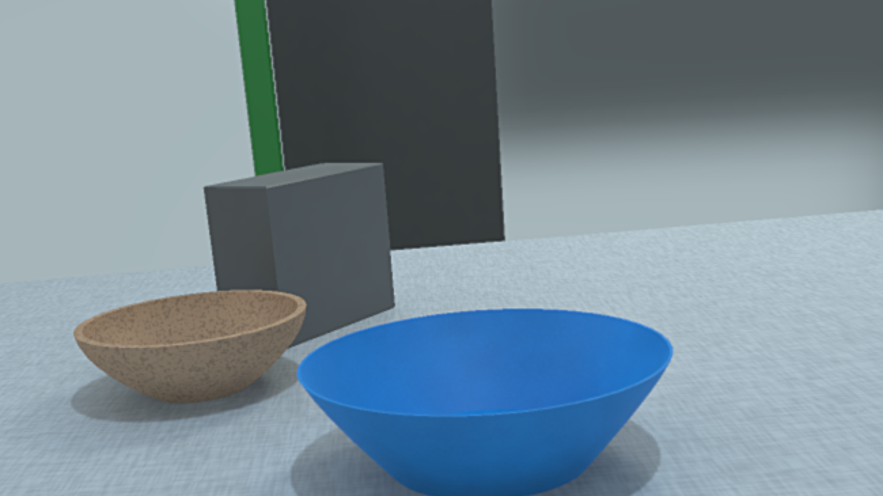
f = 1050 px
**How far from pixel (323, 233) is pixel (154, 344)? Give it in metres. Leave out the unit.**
0.107

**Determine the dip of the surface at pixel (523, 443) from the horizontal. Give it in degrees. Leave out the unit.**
55

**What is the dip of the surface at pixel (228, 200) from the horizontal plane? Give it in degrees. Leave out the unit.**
90

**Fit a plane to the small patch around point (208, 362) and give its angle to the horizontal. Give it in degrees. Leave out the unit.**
59

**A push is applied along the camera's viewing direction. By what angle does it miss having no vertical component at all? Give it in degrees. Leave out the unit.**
10

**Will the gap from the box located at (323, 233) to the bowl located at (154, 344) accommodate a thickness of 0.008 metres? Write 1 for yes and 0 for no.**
1

